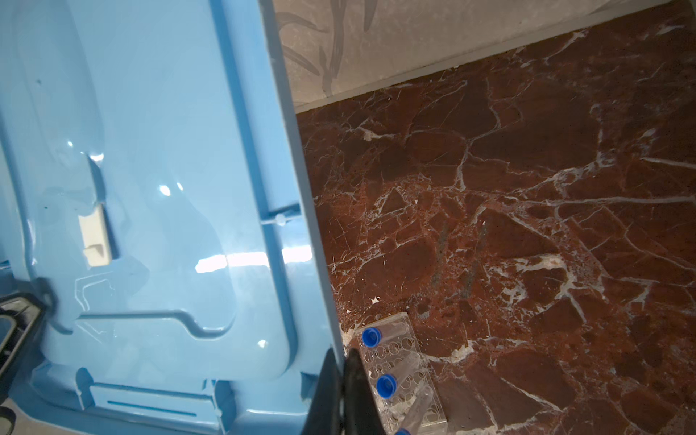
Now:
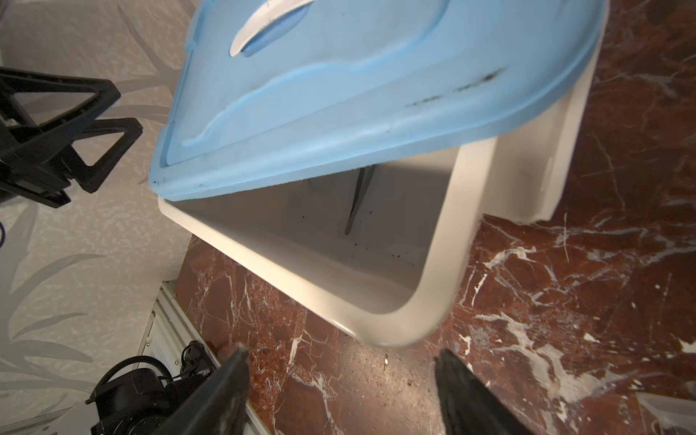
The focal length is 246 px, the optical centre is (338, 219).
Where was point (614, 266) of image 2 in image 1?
[350, 275]
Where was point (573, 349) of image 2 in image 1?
[344, 319]
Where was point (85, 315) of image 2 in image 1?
out of view
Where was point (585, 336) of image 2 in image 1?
[347, 311]
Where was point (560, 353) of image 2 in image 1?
[341, 324]
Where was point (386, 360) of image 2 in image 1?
hidden
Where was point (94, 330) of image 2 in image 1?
out of view
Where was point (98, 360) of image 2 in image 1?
out of view
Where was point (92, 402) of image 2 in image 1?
out of view
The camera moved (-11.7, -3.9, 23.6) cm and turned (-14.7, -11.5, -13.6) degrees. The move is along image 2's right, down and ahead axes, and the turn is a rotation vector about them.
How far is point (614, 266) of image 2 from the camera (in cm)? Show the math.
Match in image 1: (350, 275)
Lens distortion: small
With the camera's turn undone = (350, 275) rotated by (14.7, 11.5, 13.6) degrees = (393, 219)
Shift in x = 393 - 614 = -221 px
Pixels from centre = 393 - 338 = 55 px
Depth = (focal length · move right - pixels from centre · move ahead) / shift = (246 · (-11.7) - 55 · 23.6) / (-221) = (-2878.2 - 1298) / (-221) = -4176.2 / (-221) = 18.9 cm
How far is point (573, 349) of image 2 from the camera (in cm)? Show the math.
Match in image 1: (344, 319)
Lens distortion: small, but non-square pixels can throw off triangulation
Depth by eye ≈ 19.5 cm
